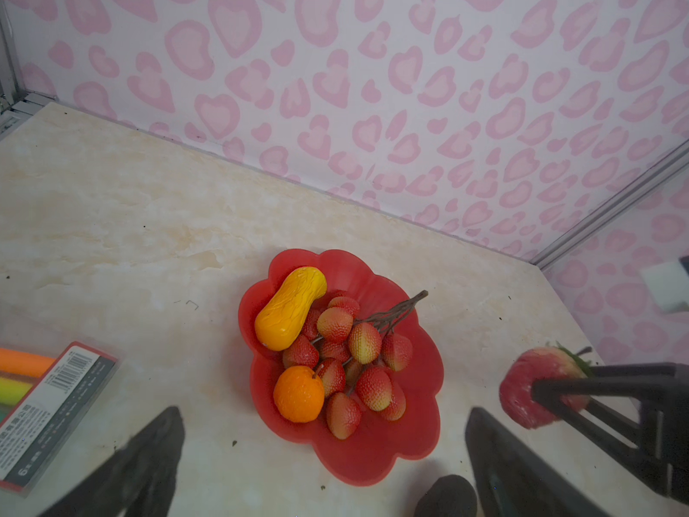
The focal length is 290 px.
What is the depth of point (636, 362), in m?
0.635
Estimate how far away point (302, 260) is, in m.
0.383
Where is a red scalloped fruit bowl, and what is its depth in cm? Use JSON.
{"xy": [359, 460], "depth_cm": 26.5}
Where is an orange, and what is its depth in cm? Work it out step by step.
Location: (299, 386)
Edge pixels: (273, 394), (324, 394)
Span in the image = 324 - 273 = 51 px
Real span ≈ 4.7 cm
Depth = focal length · real span / span in the image = 290 · 4.7 / 51 = 26.7 cm
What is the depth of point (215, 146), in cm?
53.7
